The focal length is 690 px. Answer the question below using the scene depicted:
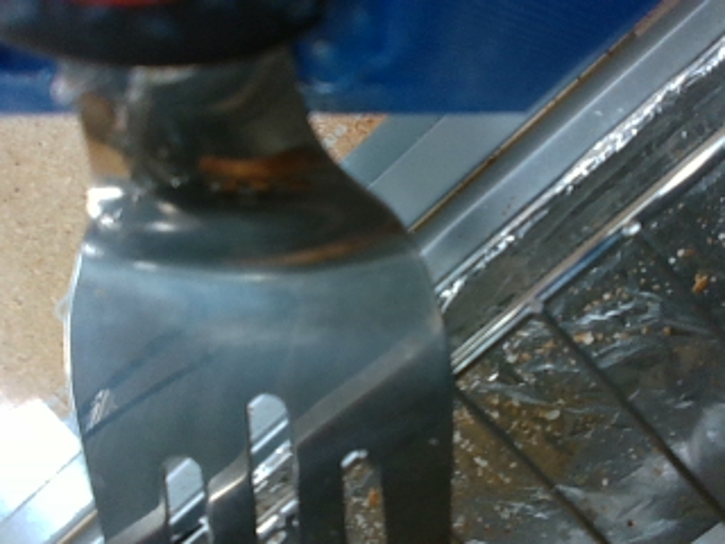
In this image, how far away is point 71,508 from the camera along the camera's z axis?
0.605 ft

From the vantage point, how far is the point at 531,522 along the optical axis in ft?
0.636

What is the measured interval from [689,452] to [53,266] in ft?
0.676

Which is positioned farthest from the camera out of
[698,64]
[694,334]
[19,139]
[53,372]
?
[53,372]

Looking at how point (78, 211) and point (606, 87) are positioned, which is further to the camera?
point (78, 211)

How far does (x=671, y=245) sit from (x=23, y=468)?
0.234 metres

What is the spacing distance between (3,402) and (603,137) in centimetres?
22.2

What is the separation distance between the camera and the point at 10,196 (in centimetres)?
22.9

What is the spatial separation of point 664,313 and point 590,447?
1.62 inches

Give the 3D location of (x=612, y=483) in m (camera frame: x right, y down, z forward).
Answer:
(0.065, 0.059, 0.190)

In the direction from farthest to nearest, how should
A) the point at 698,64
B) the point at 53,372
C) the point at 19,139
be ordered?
the point at 53,372 > the point at 19,139 > the point at 698,64

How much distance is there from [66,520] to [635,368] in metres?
0.154

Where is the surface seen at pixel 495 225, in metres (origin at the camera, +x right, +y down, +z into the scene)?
(0.026, -0.009, 0.151)

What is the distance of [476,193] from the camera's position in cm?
15.6

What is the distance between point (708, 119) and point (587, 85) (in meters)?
0.027

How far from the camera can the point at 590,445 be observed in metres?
0.186

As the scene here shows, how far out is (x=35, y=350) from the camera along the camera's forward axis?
246 mm

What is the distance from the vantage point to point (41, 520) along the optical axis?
187 millimetres

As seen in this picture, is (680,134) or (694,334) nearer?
(680,134)

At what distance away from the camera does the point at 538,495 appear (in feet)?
0.628

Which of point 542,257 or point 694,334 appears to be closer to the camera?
point 542,257

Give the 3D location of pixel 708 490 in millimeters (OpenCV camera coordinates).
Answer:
(92, 61, 191)

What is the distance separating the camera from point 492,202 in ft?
0.499
